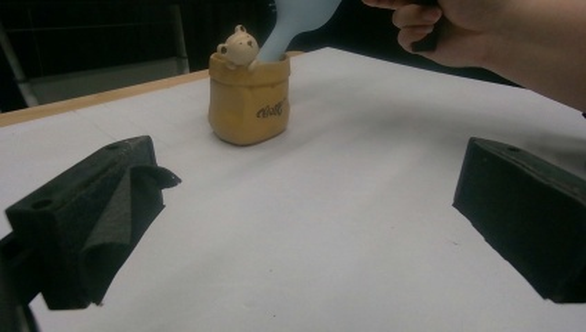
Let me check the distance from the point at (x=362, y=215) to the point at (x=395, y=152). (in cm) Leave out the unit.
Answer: 13.5
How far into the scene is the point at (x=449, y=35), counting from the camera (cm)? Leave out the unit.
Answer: 36.8
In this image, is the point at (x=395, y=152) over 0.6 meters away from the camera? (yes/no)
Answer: No.
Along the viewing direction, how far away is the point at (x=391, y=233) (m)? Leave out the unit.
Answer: 0.281
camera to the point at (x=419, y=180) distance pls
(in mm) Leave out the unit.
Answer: 350
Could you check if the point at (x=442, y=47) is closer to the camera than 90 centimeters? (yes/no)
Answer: Yes.
